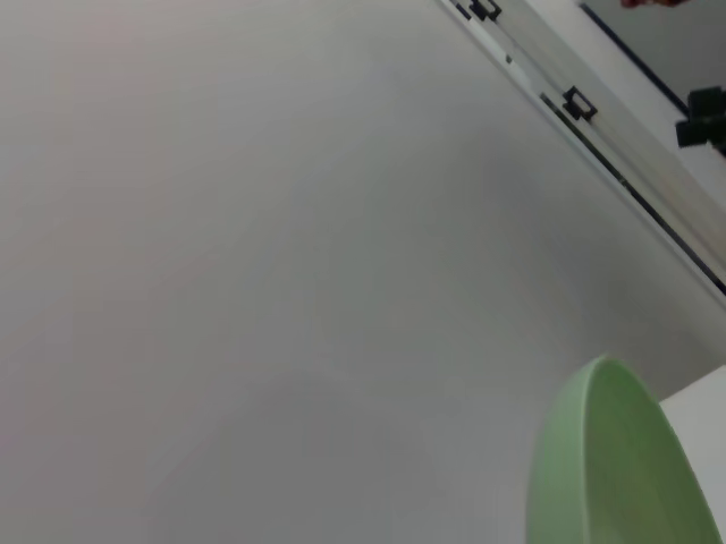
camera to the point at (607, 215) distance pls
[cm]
124.8
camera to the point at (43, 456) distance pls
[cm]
46.4
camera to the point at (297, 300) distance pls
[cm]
66.3
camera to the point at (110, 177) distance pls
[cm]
62.5
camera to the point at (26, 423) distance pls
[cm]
46.9
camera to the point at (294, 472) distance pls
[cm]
55.4
